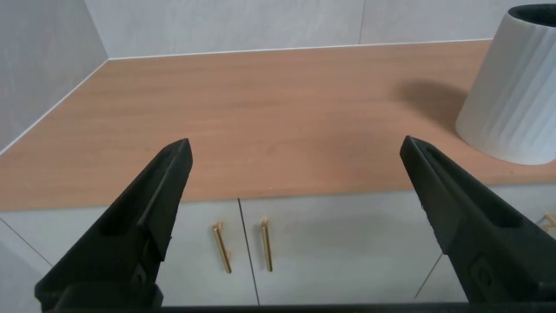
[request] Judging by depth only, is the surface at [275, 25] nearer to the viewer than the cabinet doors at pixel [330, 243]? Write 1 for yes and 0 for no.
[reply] 0
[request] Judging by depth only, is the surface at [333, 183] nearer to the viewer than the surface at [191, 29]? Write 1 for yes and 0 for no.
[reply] 1
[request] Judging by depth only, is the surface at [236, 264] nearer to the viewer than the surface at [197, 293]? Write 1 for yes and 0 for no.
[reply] 1
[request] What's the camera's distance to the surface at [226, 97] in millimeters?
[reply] 641 millimeters
